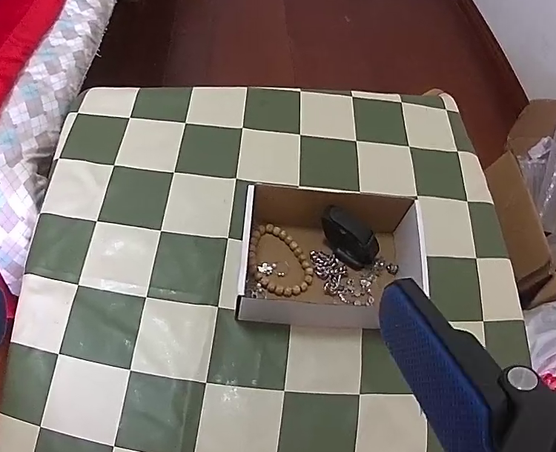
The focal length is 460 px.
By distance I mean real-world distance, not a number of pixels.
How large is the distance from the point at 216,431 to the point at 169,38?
3.971 ft

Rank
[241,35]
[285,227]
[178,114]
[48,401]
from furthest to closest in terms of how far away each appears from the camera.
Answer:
[241,35] > [178,114] > [285,227] > [48,401]

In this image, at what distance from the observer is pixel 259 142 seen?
564 millimetres

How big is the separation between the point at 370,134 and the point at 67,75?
45.2 cm

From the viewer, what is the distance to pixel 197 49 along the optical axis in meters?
1.27

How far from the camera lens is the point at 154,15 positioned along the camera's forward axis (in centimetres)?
133.8

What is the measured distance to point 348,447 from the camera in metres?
0.40

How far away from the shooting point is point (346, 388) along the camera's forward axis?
431 mm

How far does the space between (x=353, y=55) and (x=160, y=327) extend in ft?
3.77

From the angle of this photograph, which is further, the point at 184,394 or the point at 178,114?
the point at 178,114

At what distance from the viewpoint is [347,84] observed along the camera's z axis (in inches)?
49.75

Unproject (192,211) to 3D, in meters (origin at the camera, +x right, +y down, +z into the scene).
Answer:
(-0.096, -0.016, 0.505)

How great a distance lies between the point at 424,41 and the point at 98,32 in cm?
114.0

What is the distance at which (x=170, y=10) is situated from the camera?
135.5cm

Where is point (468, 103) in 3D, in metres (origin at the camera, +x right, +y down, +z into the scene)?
(0.609, -0.352, 1.299)

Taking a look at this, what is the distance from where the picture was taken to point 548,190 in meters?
0.96

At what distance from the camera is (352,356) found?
1.470ft

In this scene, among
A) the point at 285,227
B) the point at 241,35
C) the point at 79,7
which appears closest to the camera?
the point at 285,227

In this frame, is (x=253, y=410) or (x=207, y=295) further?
(x=207, y=295)

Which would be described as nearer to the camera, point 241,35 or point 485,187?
point 485,187

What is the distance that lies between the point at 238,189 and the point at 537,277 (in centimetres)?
70.1

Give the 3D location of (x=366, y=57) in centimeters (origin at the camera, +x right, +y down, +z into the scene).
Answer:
(29.2, -51.1, 133.7)

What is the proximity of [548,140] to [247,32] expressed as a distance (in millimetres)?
944
